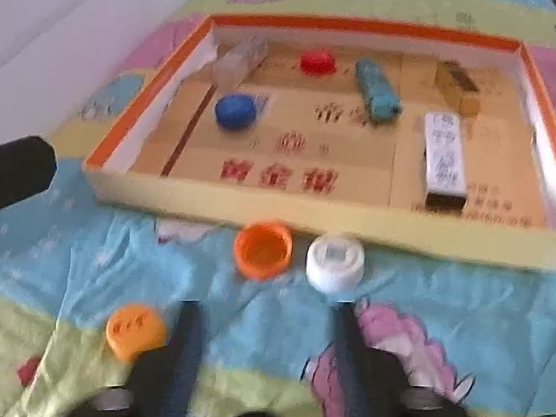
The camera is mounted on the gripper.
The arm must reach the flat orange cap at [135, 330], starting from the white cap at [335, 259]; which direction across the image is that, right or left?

left

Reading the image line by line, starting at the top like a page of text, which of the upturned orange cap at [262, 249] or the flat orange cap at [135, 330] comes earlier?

the upturned orange cap

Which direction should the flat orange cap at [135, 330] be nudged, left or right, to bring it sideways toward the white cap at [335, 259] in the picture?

right

